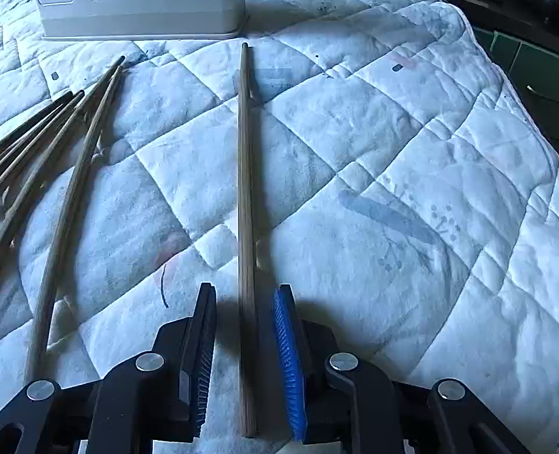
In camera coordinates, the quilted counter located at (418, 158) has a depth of 7 in.
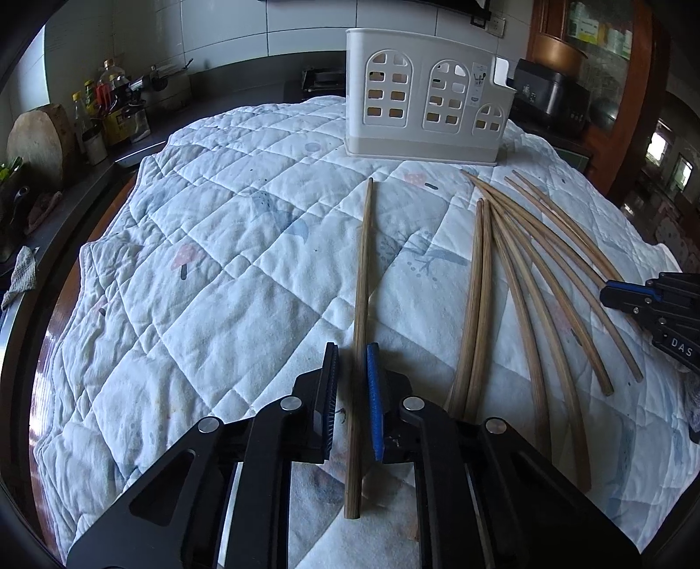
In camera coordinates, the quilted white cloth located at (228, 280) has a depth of 6 in.
